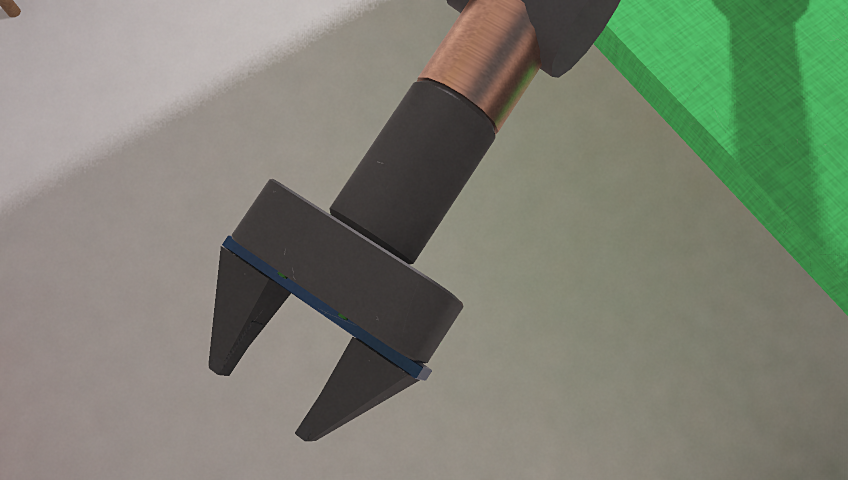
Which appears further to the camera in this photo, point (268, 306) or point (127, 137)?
point (127, 137)

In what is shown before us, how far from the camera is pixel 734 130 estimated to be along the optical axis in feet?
1.791

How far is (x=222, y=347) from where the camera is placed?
1.106ft

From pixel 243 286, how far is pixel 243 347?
30 millimetres

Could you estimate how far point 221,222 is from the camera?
1399 millimetres

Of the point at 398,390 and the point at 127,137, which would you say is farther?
the point at 127,137

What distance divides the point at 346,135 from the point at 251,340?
1.149m

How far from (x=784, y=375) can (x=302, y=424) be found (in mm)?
1192

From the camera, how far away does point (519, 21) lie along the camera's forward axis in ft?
1.080

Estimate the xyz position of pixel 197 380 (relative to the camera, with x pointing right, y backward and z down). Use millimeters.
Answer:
(-396, -1292, 245)

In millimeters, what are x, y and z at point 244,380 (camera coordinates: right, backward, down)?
(-314, -1291, 245)

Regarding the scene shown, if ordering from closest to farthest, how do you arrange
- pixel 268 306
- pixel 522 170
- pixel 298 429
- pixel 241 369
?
1. pixel 298 429
2. pixel 268 306
3. pixel 241 369
4. pixel 522 170

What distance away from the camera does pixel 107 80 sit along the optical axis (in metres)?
1.514

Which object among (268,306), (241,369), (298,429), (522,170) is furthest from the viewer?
(522,170)

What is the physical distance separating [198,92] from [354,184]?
127.9 cm

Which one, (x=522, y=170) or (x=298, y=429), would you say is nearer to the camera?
(x=298, y=429)

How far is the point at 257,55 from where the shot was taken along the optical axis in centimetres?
153.3

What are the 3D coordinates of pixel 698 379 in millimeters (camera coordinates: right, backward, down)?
(478, -1287, 243)

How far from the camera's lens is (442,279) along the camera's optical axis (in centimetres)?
135.6

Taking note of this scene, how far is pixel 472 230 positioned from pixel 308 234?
1.080 m

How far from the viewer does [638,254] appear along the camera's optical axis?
1371mm

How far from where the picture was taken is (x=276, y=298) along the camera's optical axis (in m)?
0.348

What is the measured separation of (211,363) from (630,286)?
3.663 ft
